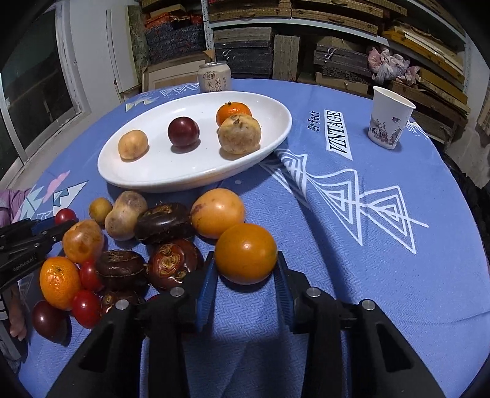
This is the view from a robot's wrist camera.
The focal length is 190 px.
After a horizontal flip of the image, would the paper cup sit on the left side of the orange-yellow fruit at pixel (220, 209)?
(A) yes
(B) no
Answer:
(A)
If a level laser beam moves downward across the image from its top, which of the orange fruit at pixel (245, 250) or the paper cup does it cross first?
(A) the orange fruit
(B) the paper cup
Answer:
(B)
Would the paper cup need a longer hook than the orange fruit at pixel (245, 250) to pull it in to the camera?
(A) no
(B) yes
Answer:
(B)
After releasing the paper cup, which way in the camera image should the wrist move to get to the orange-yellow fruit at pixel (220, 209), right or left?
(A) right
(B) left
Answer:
(B)
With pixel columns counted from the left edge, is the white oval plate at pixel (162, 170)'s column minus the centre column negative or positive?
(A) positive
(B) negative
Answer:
(B)
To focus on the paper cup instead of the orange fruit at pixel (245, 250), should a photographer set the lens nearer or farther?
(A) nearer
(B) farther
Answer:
(B)
